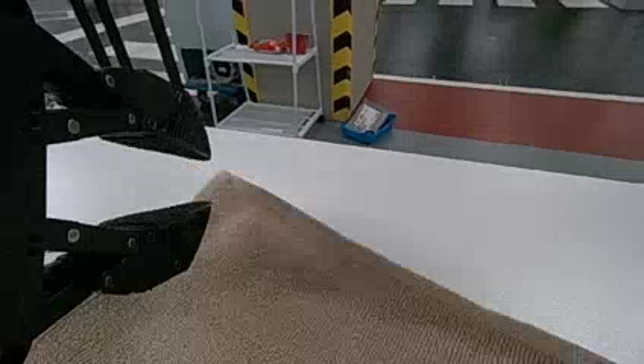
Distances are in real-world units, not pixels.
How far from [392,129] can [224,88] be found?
1.224 meters

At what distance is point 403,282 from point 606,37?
15.926 feet

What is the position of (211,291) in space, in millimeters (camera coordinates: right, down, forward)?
(-71, 72, 212)

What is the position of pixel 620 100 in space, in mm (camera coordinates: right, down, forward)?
(2080, -558, 2272)

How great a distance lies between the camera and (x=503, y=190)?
0.944ft

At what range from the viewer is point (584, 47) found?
332.2 centimetres

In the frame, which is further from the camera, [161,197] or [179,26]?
[179,26]

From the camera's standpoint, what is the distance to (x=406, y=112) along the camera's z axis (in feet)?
7.316

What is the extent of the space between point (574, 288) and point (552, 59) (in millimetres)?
3669

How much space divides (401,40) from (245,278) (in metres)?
4.125

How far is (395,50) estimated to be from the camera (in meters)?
3.468

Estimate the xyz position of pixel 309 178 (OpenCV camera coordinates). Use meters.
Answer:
(-0.012, -0.002, 0.315)

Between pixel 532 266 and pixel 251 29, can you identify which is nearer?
pixel 532 266

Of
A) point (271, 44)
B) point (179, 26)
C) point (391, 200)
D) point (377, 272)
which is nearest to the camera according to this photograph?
point (377, 272)

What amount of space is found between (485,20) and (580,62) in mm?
1882

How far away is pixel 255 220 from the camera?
0.255 metres

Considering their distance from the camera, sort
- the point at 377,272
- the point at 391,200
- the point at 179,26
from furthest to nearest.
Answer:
the point at 179,26
the point at 391,200
the point at 377,272

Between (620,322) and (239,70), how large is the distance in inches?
91.21

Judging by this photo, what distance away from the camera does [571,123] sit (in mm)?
2027

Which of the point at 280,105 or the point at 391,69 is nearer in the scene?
the point at 280,105

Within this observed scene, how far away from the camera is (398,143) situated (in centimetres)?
190.5

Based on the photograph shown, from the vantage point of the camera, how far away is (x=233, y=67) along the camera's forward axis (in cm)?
223.5

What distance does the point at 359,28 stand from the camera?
2.060 metres
